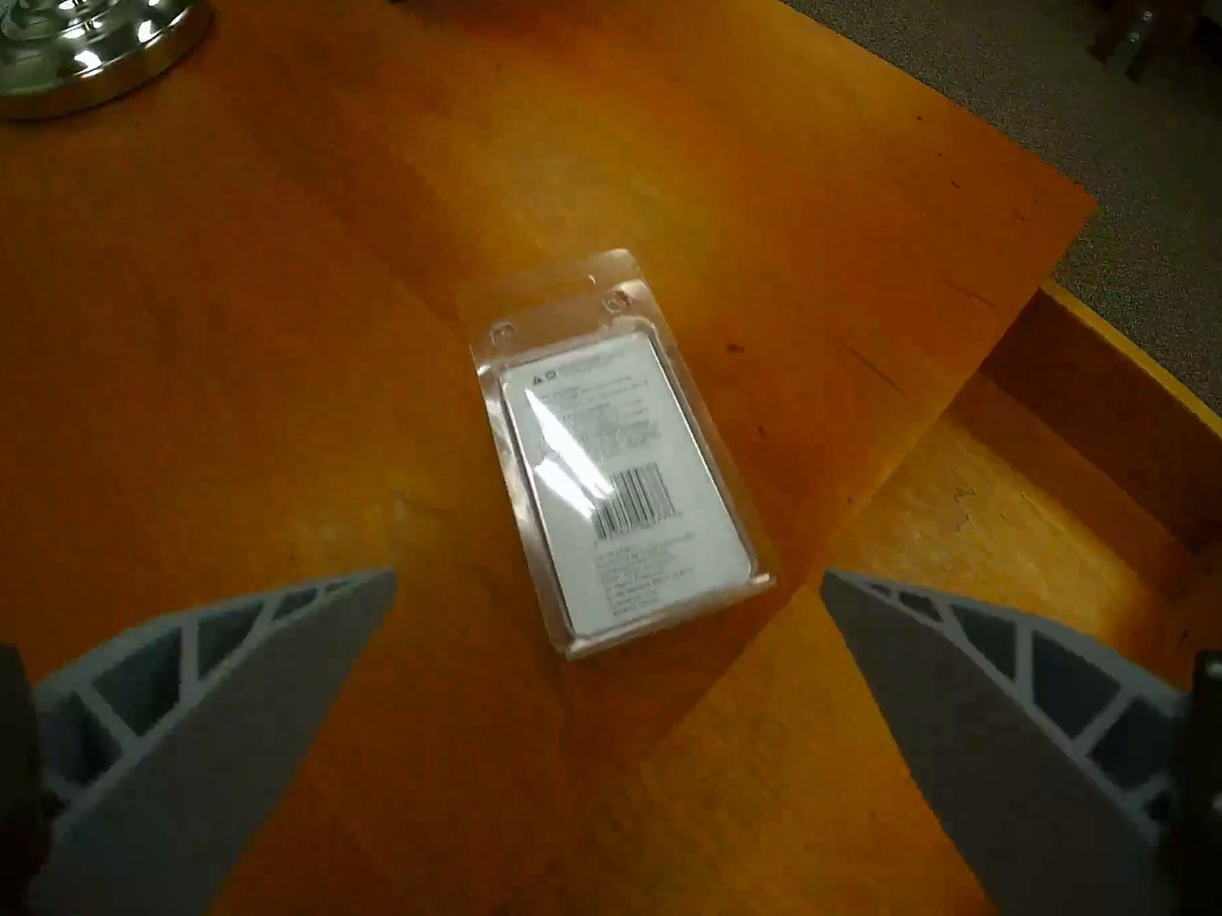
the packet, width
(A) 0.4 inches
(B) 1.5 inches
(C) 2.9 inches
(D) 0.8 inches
C
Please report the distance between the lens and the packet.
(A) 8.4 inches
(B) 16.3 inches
A
